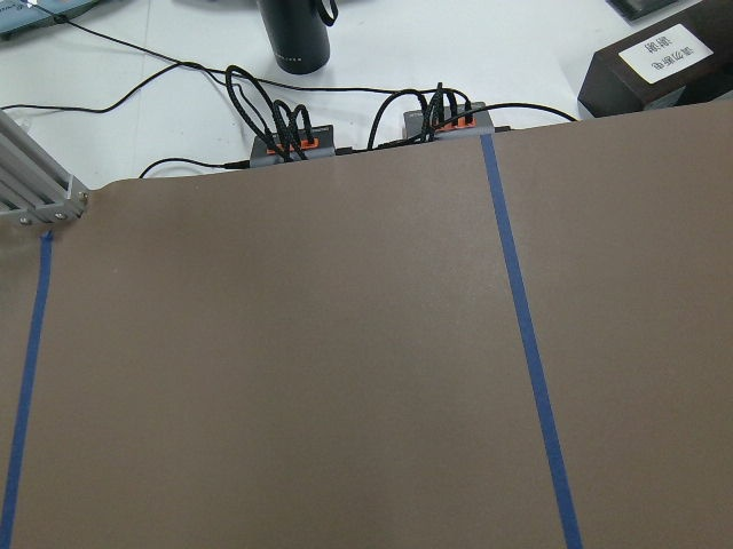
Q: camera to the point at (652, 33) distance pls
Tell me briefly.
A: That's 0.547 m.
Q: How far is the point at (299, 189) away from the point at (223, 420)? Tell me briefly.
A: Around 0.206 m, point to point.
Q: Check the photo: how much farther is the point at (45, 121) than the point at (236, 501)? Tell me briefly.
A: That's about 0.306 m.
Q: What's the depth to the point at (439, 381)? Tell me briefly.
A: Somewhere near 0.393 m.
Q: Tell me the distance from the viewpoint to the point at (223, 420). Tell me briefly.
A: Around 0.397 m.
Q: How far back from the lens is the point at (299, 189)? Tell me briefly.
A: Roughly 0.472 m from the viewpoint.
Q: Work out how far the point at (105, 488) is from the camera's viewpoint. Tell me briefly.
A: Roughly 0.386 m.
